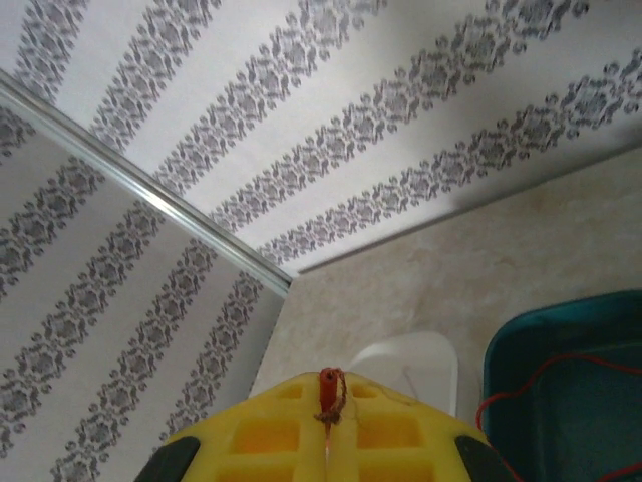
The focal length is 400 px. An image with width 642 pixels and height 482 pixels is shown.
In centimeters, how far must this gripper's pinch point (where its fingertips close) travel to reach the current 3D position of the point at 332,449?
3.2

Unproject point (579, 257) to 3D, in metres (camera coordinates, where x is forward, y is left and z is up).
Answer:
(0.426, -0.282, -0.013)

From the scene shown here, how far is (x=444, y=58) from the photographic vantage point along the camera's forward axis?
1.498 ft

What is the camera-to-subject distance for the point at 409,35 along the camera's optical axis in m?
0.448

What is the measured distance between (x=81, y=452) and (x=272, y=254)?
49.6 cm

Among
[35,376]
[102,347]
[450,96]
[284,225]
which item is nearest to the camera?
[450,96]

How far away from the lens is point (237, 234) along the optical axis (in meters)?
0.878

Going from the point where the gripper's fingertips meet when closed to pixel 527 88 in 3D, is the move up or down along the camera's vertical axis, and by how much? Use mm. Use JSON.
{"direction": "up", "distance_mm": 217}

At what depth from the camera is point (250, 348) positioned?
2.851 feet

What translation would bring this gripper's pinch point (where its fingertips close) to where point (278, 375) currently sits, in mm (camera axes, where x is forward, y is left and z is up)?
(637, 80, -205)

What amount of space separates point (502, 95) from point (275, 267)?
0.615m

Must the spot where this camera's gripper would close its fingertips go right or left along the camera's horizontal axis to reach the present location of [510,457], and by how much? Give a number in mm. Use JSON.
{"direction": "right", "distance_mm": 156}

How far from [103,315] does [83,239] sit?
143 mm

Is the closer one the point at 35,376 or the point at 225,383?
the point at 35,376

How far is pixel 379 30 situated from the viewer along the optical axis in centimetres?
45.4

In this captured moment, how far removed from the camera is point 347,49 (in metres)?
0.483

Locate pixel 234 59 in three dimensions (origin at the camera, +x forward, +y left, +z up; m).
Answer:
(0.538, 0.119, 0.254)

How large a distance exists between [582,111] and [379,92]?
240 millimetres

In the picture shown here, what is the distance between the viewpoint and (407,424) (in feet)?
0.230

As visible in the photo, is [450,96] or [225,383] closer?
[450,96]

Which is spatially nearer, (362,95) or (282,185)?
(362,95)

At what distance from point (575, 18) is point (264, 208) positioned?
1.822 ft

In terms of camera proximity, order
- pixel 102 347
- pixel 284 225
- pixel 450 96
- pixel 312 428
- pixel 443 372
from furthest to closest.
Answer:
pixel 284 225
pixel 102 347
pixel 450 96
pixel 443 372
pixel 312 428

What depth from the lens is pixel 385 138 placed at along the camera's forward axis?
0.568 meters

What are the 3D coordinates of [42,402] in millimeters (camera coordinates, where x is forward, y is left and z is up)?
(606, 433, -244)

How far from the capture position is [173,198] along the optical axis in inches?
32.20

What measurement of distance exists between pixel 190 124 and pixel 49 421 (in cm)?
51.8
